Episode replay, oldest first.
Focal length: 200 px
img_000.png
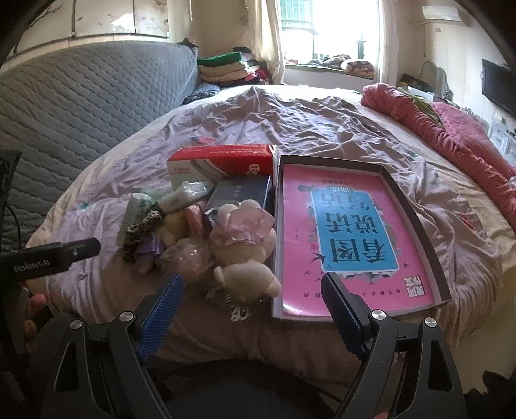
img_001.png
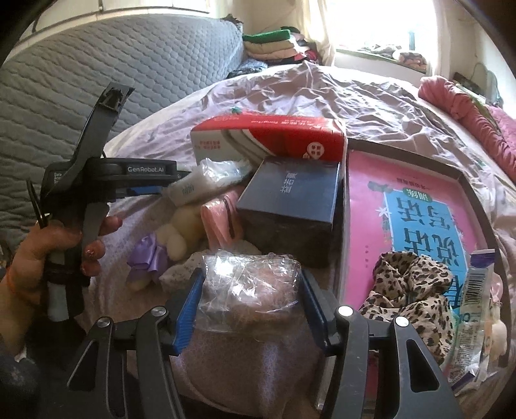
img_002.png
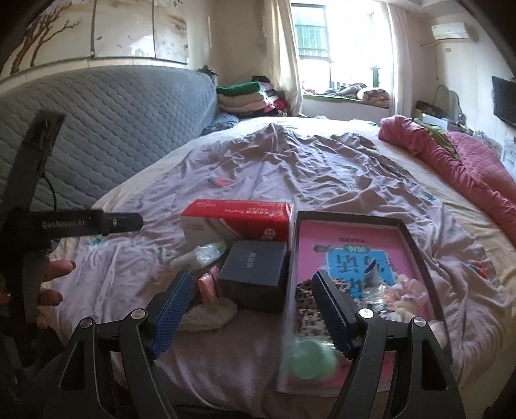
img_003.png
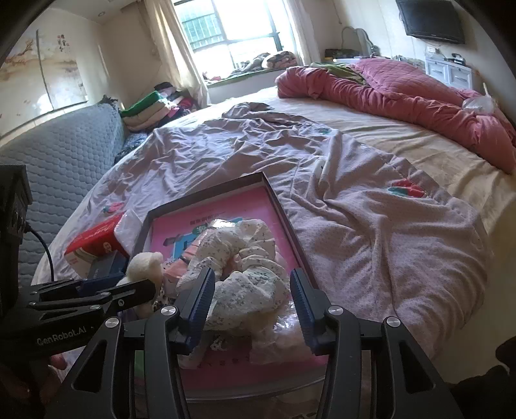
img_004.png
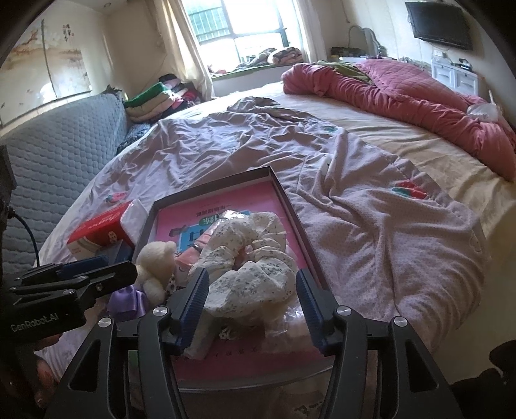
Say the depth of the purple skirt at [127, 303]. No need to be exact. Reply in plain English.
The estimated depth of the purple skirt at [127, 303] from the camera is 5 inches.
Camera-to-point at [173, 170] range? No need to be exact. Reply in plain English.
The distance between the lens and the point at [173, 170] is 19 inches.
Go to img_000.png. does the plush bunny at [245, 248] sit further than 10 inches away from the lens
No
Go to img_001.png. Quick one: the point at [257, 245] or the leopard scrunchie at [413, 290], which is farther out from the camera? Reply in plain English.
Out of the leopard scrunchie at [413, 290] and the point at [257, 245], the one further from the camera is the point at [257, 245].
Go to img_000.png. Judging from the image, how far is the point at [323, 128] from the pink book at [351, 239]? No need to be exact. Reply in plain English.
The distance separating the point at [323, 128] and the pink book at [351, 239] is roughly 19 inches.
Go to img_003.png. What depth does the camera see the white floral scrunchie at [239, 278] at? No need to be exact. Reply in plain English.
The estimated depth of the white floral scrunchie at [239, 278] from the camera is 5 inches.
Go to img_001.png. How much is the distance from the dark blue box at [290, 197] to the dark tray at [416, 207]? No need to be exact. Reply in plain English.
Straight-line distance, the dark blue box at [290, 197] to the dark tray at [416, 207]: 7 inches.
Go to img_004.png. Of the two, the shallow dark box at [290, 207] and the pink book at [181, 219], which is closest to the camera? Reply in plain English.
Of the shallow dark box at [290, 207] and the pink book at [181, 219], the one in front from the camera's view is the shallow dark box.
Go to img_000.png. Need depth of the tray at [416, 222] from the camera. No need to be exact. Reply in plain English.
Relative to the camera, the tray at [416, 222] sits at a depth of 9 inches.
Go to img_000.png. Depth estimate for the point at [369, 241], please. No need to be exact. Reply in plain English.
The point at [369, 241] is at a depth of 10 inches.
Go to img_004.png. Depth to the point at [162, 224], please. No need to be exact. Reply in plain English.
By my estimate, the point at [162, 224] is 13 inches from the camera.
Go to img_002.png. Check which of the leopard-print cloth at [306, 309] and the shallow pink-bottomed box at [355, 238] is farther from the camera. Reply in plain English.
Measured from the camera, the farther of the leopard-print cloth at [306, 309] and the shallow pink-bottomed box at [355, 238] is the shallow pink-bottomed box.
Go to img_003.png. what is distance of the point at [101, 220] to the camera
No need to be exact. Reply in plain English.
The picture puts the point at [101, 220] at a depth of 18 inches.
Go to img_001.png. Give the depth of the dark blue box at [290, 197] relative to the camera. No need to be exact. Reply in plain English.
The distance from the camera to the dark blue box at [290, 197] is 6 inches.
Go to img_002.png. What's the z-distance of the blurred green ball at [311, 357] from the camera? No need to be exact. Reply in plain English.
The camera is separated from the blurred green ball at [311, 357] by 6 inches.
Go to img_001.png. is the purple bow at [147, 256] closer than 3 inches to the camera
No
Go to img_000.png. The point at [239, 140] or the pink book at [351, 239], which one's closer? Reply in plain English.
Looking at the pink book at [351, 239] and the point at [239, 140], the camera sits closer to the pink book at [351, 239].
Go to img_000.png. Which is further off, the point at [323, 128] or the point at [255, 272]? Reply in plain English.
Between the point at [323, 128] and the point at [255, 272], the one lying at greater depth is the point at [323, 128].
